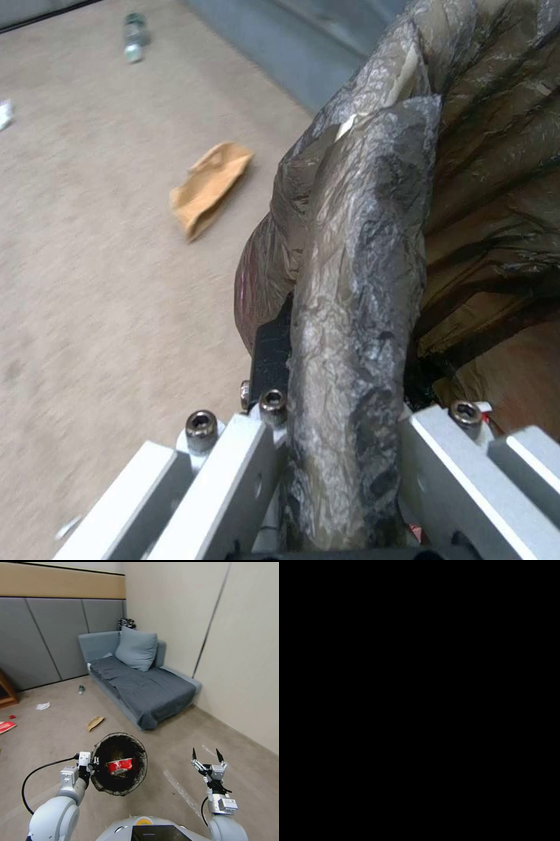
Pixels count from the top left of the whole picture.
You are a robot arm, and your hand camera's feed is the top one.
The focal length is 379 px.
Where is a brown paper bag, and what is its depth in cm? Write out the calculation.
Location: (208, 187)
Endpoints: (178, 223), (242, 145)
Size in pixels = sqrt((242 - 178)**2 + (223 - 145)**2) = 101 px
Real size ~ 19.9 cm
Depth = focal length * real size / size in pixels = 379 * 19.9 / 101 = 74.7 cm
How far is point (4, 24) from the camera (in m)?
1.281
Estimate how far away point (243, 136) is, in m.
0.859
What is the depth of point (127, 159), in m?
0.854
